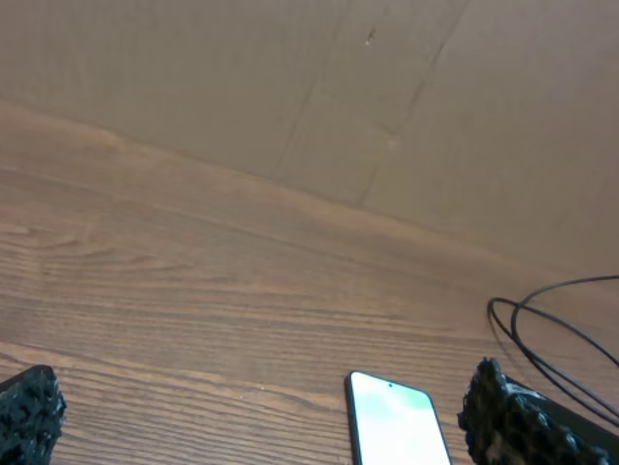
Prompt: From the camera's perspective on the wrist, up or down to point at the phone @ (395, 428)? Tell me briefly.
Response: Direction: down.

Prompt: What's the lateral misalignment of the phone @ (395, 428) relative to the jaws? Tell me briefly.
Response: Should be 9.2cm to the right.

